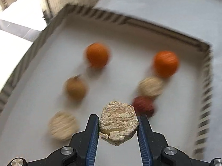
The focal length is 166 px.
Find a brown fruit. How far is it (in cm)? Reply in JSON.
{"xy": [75, 87], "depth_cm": 17.4}
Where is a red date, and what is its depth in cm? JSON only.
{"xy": [142, 104], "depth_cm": 17.8}
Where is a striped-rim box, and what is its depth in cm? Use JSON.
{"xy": [208, 88], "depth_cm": 17.5}
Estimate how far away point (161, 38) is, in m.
0.223
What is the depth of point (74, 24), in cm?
24.3
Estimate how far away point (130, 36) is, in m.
0.235
